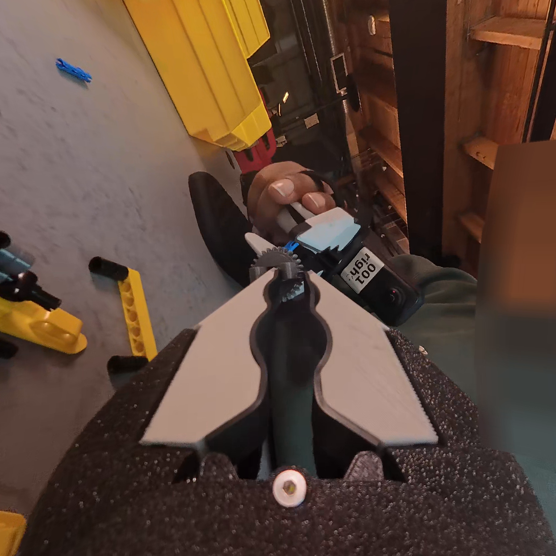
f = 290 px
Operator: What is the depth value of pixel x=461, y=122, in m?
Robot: Depth: 3.73 m.
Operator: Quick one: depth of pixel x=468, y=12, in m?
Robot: The depth is 3.11 m.
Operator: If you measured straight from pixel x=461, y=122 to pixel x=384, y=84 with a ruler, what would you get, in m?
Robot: About 1.85 m apart.
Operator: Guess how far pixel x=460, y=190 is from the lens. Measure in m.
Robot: The camera is 4.22 m from pixel x=460, y=190.
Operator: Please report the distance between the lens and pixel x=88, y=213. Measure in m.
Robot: Roughly 0.16 m from the viewpoint.
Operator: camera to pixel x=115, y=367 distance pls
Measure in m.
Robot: Approximately 0.12 m.
